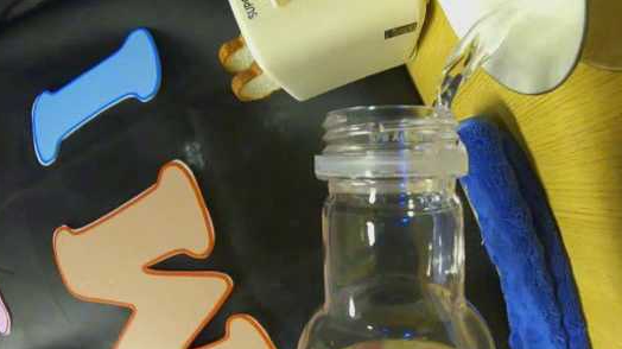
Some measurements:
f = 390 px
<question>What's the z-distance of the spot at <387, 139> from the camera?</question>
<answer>around 0.092 m</answer>
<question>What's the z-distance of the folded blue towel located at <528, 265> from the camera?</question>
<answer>around 0.259 m</answer>
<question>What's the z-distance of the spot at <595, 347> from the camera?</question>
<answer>around 0.236 m</answer>
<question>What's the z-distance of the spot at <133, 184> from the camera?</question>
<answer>around 0.574 m</answer>
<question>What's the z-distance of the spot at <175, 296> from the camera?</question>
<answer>around 0.519 m</answer>
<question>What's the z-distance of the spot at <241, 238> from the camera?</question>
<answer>around 0.539 m</answer>
